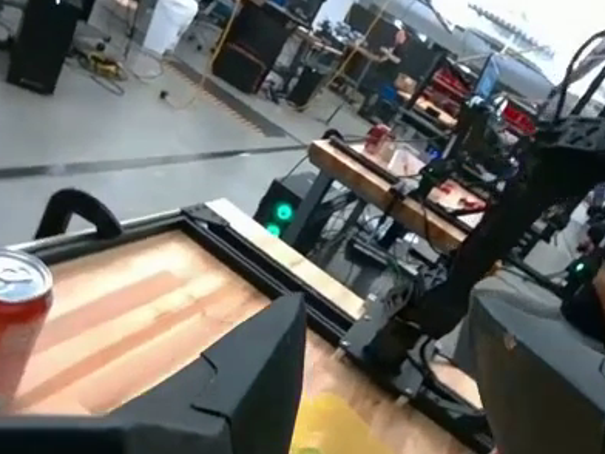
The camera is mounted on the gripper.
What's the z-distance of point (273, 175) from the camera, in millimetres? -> 3976 millimetres or so.
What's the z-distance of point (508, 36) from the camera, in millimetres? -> 4685 millimetres or so.
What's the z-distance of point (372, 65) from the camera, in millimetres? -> 5300 millimetres or so.
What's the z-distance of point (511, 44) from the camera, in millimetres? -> 4682 millimetres or so.
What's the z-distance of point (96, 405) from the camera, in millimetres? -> 460 millimetres or so.
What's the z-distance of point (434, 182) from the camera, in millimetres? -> 1774 millimetres or so.
